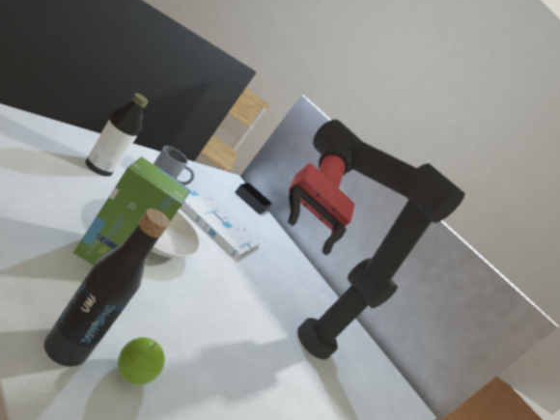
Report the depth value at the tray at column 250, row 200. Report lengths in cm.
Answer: That's 136.8 centimetres.
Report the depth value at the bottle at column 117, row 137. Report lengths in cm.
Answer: That's 90.7 centimetres.
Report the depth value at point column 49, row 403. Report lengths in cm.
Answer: That's 48.8 centimetres.
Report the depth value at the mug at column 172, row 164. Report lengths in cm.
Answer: That's 107.0 centimetres.
